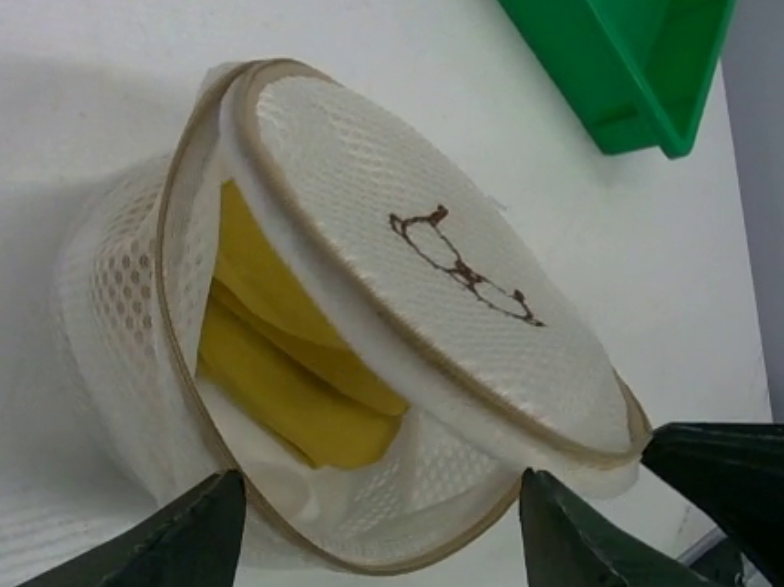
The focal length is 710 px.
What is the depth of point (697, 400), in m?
0.609
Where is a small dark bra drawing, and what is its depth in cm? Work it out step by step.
Pixel: (422, 232)
Endpoints: (416, 216), (536, 327)
Size in the image = sqrt((536 - 416)^2 + (327 - 216)^2) = 163 px
Actual size ≈ 4.9 cm
Depth = focal length * actual size / size in the image = 710 * 4.9 / 163 = 21.3 cm
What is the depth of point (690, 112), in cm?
51.0
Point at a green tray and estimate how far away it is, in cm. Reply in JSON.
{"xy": [620, 0], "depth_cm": 55.9}
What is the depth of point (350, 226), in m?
0.177
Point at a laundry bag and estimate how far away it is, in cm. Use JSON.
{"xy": [442, 360], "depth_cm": 16.0}
